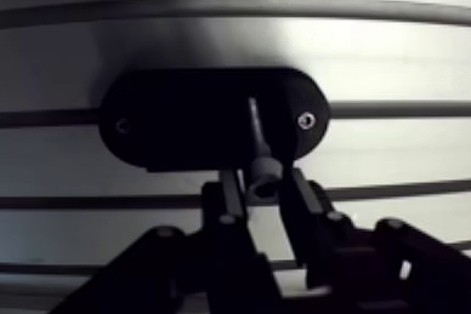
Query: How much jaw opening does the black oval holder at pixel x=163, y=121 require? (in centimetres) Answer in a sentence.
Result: Width-wise, the black oval holder at pixel x=163, y=121 comes in at 4.5cm.
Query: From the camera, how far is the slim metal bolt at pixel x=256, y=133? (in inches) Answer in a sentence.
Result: The z-distance from the camera to the slim metal bolt at pixel x=256, y=133 is 7.3in.
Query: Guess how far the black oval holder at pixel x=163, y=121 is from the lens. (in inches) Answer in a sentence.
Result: Seen from the camera, the black oval holder at pixel x=163, y=121 lies at a depth of 8.0in.
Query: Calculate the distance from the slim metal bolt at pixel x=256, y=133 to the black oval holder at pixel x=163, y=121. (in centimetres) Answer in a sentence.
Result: The black oval holder at pixel x=163, y=121 lies at a distance from the slim metal bolt at pixel x=256, y=133 of about 4.2cm.
